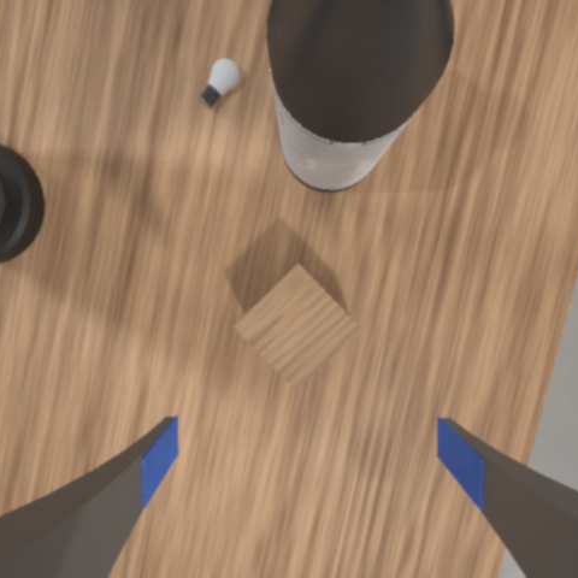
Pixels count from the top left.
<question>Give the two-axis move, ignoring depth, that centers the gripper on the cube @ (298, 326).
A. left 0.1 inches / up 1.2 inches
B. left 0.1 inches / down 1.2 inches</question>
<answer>A</answer>
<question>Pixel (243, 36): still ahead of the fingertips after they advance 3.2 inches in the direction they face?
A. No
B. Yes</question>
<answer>B</answer>
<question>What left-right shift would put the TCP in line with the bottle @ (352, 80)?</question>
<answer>right 0.5 inches</answer>
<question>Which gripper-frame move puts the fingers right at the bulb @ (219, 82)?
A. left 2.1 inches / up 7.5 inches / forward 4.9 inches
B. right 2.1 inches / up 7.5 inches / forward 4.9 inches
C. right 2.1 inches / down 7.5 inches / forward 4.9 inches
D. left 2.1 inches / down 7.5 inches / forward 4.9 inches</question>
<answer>A</answer>
